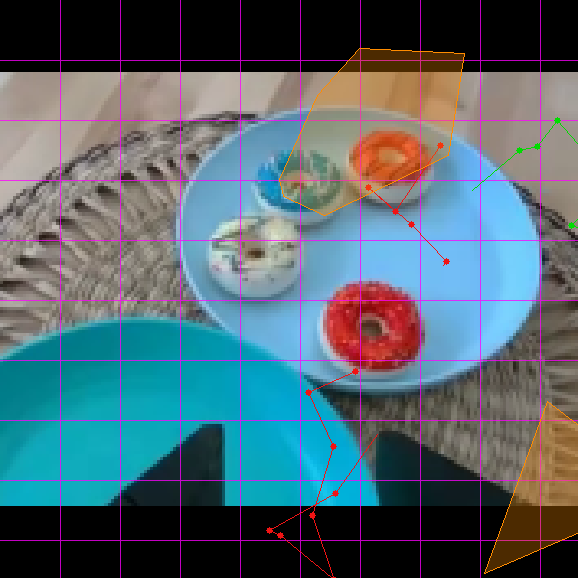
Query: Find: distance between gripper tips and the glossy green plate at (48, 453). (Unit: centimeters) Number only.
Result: 17.2
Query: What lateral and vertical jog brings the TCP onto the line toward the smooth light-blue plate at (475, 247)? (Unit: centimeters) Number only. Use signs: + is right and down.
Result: 11.1, -0.6
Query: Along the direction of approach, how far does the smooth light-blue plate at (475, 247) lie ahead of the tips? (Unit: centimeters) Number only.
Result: 21.5
